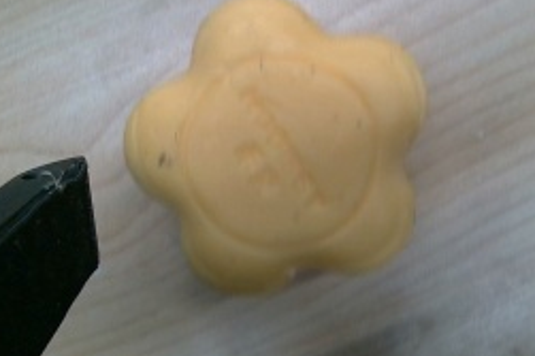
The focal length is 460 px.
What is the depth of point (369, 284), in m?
0.128
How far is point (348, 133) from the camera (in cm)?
9.0
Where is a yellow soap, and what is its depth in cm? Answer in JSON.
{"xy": [269, 139], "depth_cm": 9.0}
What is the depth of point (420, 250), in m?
0.127
